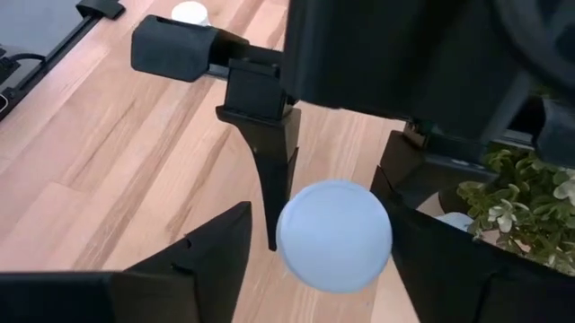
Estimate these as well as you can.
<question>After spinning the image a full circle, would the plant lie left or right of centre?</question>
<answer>right</answer>
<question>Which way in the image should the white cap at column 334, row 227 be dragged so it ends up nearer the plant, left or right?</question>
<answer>right</answer>
